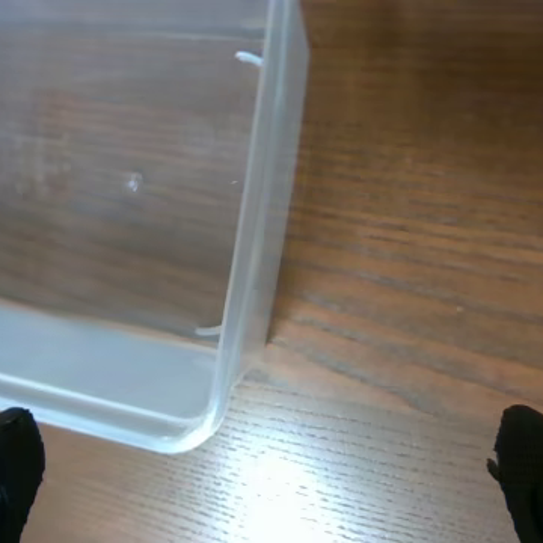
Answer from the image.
Query: How much more must the gripper move forward for its fingers to be level with the container at (41,145), in centimeters?
Result: The gripper's remaining advance to be level with the container at (41,145) is 21.4 cm.
Query: Sideways distance, fingertips to the container at (41,145), in centimeters?
Result: With respect to the gripper tips, the lateral displacement of the container at (41,145) is 12.8 cm left.
